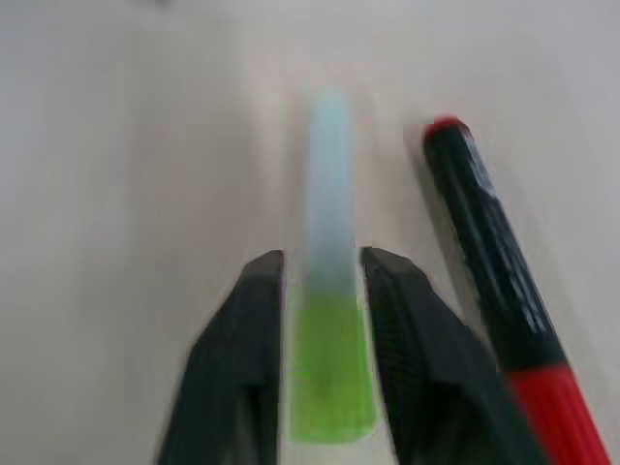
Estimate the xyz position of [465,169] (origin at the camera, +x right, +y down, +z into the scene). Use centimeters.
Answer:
(5.9, -2.3, 13.9)

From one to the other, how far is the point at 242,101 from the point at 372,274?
0.373ft

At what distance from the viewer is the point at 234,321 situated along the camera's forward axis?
6.7 cm

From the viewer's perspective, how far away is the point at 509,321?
0.123 metres

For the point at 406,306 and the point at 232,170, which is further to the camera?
the point at 232,170

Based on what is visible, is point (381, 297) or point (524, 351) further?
point (524, 351)

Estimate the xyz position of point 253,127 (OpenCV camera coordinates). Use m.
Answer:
(-0.022, -0.044, 0.161)

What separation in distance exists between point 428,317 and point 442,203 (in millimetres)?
97

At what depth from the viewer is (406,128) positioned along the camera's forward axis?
164 mm

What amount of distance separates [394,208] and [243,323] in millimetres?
99

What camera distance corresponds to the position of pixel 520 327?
0.121 metres

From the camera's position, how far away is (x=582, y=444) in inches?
4.30

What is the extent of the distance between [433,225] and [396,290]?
8.3 cm

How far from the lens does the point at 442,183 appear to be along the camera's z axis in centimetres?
14.3

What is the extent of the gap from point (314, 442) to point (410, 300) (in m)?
0.046

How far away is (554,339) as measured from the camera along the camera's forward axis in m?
0.120

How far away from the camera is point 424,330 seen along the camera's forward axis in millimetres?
63

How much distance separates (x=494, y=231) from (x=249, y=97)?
0.369 feet

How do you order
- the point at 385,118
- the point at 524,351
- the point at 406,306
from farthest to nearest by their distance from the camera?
the point at 385,118, the point at 524,351, the point at 406,306

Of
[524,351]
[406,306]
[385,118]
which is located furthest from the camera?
[385,118]

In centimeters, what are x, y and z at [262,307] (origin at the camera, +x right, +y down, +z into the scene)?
(-0.8, 1.4, 6.9)

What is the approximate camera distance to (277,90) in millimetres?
168

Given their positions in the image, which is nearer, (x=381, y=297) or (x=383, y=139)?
(x=381, y=297)
